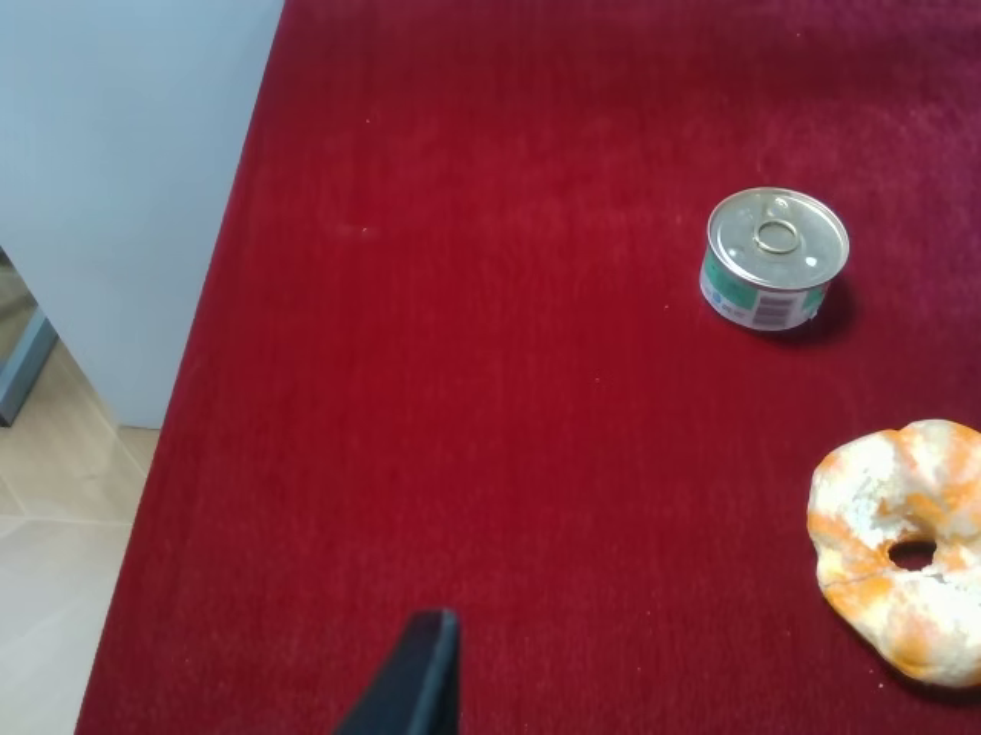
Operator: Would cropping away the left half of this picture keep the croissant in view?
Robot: yes
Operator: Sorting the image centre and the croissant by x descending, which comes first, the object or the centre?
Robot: the object
